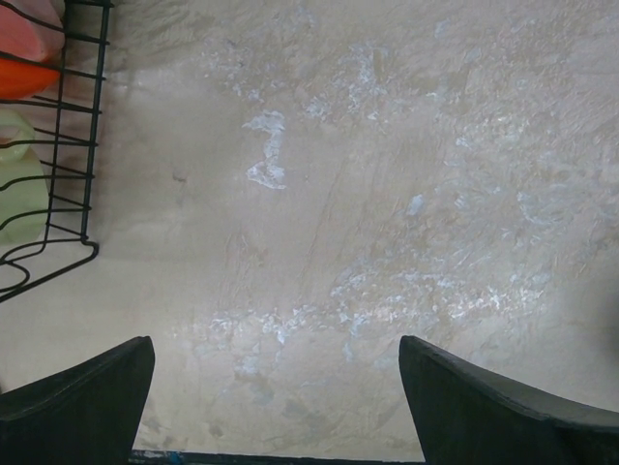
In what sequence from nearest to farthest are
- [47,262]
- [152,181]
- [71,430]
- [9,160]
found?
[71,430]
[9,160]
[152,181]
[47,262]

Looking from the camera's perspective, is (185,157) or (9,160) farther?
(185,157)

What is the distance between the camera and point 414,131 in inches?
11.73

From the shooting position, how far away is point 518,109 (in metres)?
0.282

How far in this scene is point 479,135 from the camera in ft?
0.950

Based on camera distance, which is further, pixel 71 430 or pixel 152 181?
pixel 152 181

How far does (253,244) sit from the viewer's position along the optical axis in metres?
0.339

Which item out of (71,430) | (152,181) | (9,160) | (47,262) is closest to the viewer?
(71,430)

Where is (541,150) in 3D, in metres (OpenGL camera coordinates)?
(0.150, 0.053, -0.283)

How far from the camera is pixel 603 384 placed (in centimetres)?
29.9

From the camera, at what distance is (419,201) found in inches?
12.02

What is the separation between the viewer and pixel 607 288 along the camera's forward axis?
288 millimetres

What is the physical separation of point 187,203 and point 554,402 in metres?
0.308

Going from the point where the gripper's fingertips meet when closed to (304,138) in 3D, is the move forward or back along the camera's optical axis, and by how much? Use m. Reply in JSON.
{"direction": "forward", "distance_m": 0.170}

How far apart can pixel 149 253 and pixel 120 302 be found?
2.38 inches

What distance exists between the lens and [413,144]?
0.300m

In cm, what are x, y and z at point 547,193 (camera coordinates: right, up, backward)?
(15.6, 2.6, -28.6)

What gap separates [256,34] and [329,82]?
6.6 cm

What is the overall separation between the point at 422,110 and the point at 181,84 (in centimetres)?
18.6

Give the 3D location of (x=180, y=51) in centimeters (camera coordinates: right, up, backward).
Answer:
(-10.2, 14.2, -32.5)

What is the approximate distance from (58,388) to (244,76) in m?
0.277

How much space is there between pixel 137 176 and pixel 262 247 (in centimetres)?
12.6

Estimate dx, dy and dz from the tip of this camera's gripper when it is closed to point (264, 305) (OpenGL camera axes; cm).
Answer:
(-2.5, -2.3, -20.1)

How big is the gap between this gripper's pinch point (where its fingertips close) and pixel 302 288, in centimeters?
19.1

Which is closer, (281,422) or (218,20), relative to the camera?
(218,20)

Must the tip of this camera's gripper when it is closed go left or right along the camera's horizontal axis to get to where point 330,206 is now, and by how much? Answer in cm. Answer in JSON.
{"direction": "right", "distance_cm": 2.8}

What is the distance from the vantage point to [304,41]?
30.3 cm
